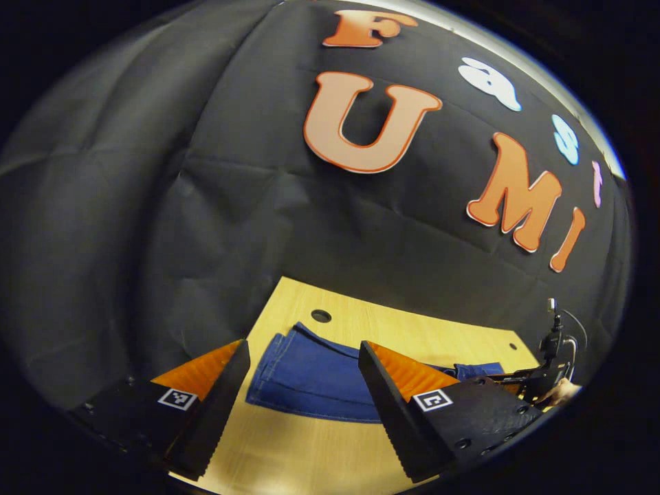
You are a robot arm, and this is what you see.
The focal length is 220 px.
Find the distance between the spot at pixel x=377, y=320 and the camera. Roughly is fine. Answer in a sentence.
The spot at pixel x=377, y=320 sits 61 cm from the camera.
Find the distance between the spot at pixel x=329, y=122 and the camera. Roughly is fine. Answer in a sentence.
The spot at pixel x=329, y=122 sits 48 cm from the camera.
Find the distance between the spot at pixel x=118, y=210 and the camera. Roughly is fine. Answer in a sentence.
The spot at pixel x=118, y=210 sits 31 cm from the camera.
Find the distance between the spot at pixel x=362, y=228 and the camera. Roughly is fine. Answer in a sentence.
The spot at pixel x=362, y=228 sits 60 cm from the camera.
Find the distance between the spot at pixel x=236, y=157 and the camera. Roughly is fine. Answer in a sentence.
The spot at pixel x=236, y=157 sits 49 cm from the camera.
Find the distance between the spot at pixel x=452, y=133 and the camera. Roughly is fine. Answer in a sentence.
The spot at pixel x=452, y=133 sits 45 cm from the camera.
